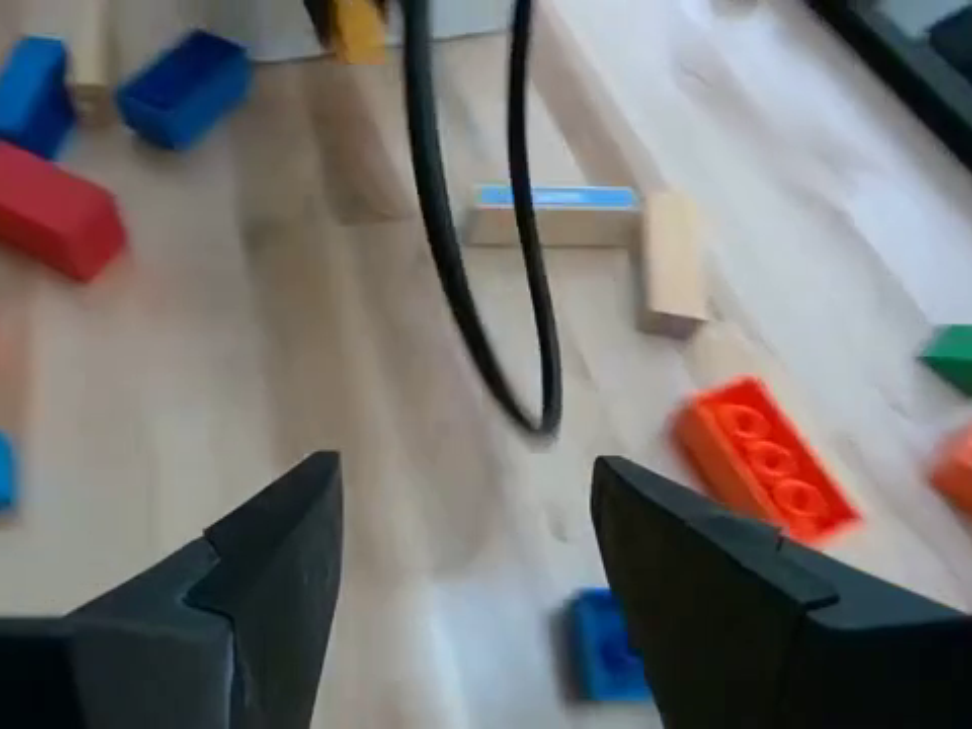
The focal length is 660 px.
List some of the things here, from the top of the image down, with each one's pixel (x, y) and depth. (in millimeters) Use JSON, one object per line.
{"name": "wooden block", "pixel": [90, 67], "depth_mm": 307}
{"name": "blue toy brick", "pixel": [177, 98], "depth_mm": 304}
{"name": "wooden block", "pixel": [565, 215], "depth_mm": 293}
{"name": "wooden block", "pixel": [671, 280], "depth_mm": 285}
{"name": "orange toy brick", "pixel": [736, 436], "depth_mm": 240}
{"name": "blue toy brick", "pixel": [608, 669], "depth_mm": 194}

